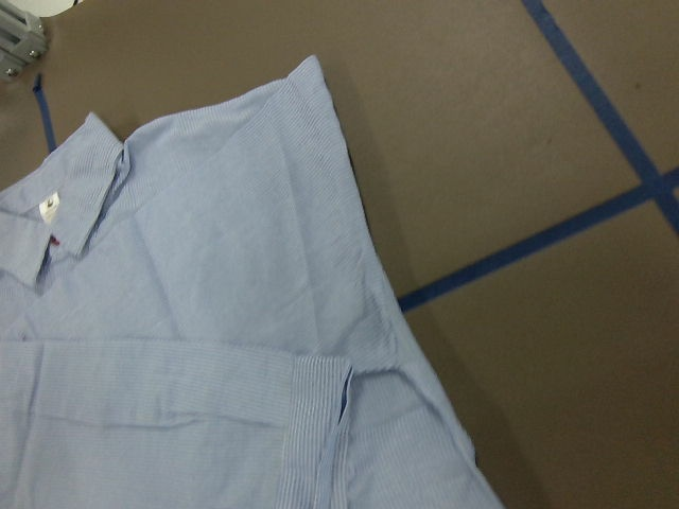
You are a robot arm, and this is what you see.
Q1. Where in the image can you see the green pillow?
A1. no green pillow in this image

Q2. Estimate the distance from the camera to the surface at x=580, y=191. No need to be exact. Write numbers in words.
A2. two hundred seventy-eight millimetres

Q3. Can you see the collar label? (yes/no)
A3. yes

